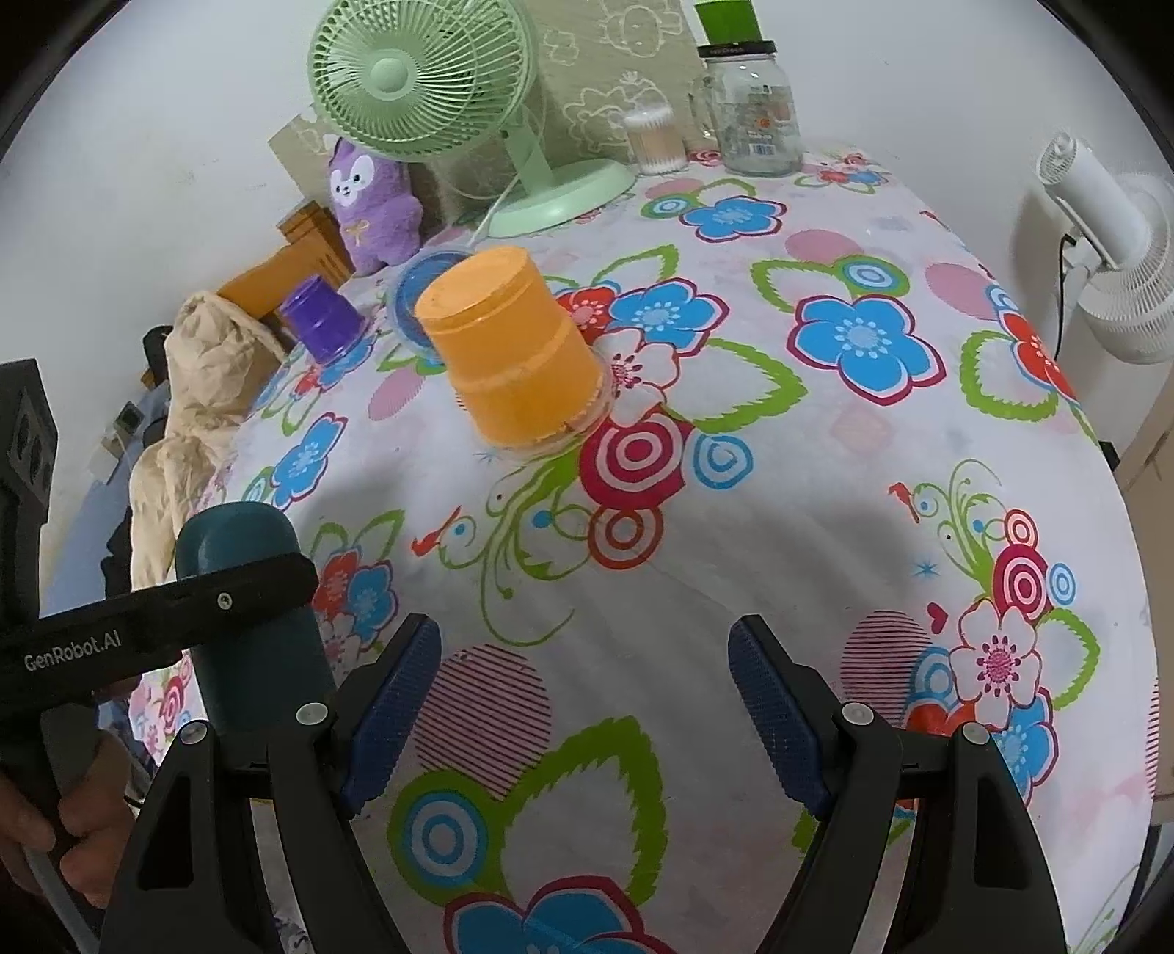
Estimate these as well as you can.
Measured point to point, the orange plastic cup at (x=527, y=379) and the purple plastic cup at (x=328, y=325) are 0.30 m apart.
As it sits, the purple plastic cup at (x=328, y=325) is 0.08 m tall.
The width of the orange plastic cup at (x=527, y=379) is 0.06 m.
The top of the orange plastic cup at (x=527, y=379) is 0.08 m above the table.
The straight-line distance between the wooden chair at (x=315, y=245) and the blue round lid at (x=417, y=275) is 0.48 m.
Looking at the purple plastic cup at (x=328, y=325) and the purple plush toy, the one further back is the purple plush toy.
